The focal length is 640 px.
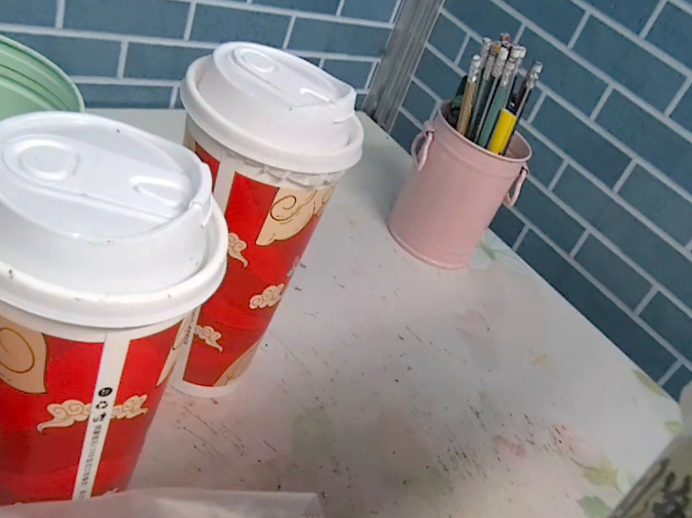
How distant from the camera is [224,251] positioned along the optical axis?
8.73 inches

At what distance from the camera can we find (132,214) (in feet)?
0.655

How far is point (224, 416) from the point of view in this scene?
14.85 inches

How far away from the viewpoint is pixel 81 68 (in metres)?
0.610

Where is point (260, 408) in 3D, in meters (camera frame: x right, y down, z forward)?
(-0.054, 0.090, 0.394)

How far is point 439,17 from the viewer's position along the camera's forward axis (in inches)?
31.43

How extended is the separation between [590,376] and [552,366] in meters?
0.043

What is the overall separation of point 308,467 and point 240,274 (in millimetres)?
128

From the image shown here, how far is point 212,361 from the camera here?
36.3cm

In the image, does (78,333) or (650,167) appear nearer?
(78,333)

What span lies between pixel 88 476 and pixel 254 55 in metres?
0.195

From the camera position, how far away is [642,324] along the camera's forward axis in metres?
0.684

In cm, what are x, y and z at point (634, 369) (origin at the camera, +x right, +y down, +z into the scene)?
(27.8, 10.4, 61.3)

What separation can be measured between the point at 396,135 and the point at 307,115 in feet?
1.936

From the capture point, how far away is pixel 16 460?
228 millimetres

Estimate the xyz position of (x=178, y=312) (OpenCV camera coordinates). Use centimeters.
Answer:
(-5.4, 1.7, 20.3)

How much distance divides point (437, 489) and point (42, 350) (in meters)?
0.280

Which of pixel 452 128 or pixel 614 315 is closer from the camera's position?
pixel 452 128

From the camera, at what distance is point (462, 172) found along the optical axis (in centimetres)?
56.9

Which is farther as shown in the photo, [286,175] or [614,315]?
[614,315]

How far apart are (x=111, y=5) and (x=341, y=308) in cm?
33.6

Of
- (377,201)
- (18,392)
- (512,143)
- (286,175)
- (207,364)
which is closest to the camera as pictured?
(18,392)

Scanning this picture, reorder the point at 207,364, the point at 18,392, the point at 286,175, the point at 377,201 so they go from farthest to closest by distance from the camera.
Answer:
the point at 377,201 > the point at 207,364 > the point at 286,175 > the point at 18,392
